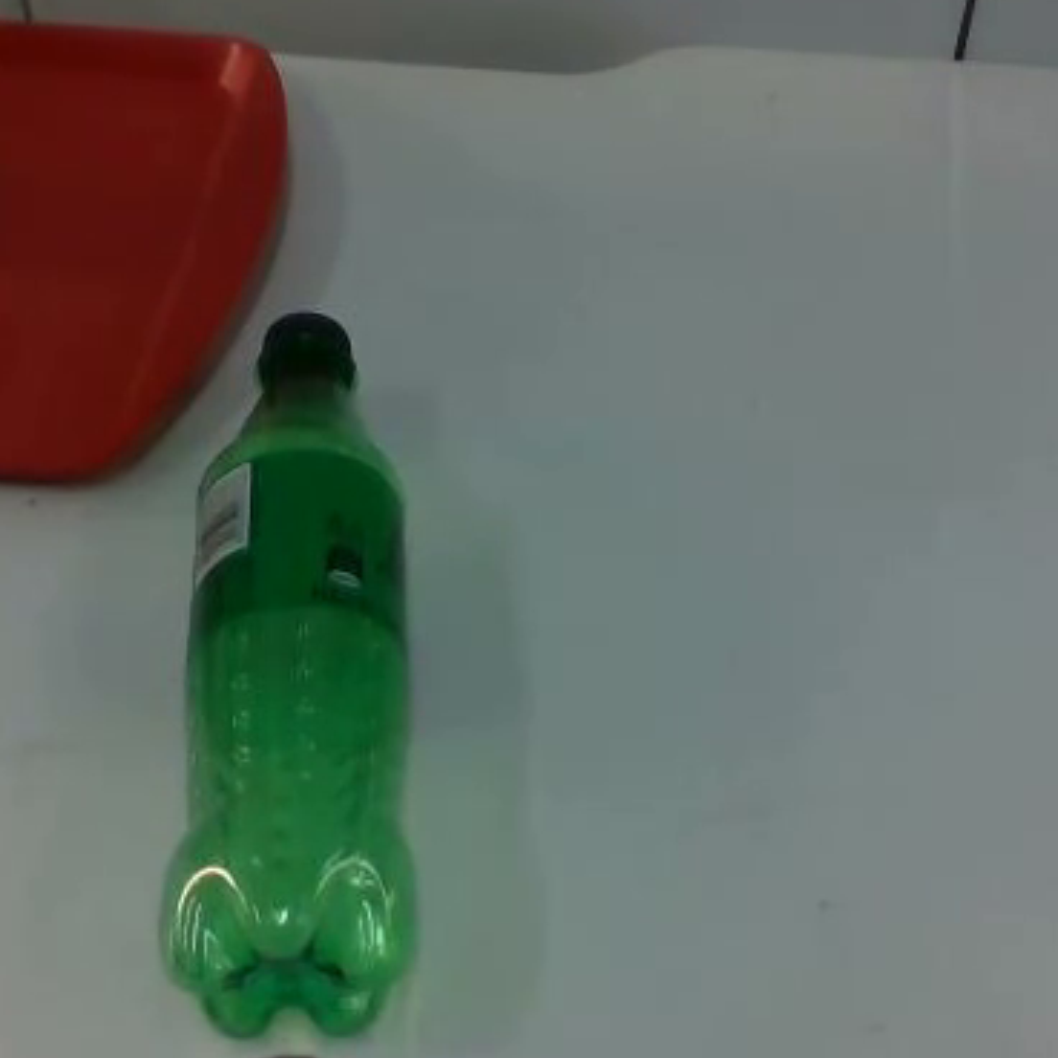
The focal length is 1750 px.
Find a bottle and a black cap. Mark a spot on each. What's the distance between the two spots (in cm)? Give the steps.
Bottle: pixel (288, 892), depth ≈ 40.7 cm
Black cap: pixel (306, 346), depth ≈ 54.6 cm
Difference in the image plane ≈ 15.5 cm
Depth difference = 54.6 - 40.7 = 13.9 cm
Distance = √(difference in the image plane² + depth difference²) = √(15.5² + 13.9²) = 20.8 cm
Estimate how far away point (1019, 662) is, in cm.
51.4
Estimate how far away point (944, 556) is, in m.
0.542
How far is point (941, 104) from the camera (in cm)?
70.0
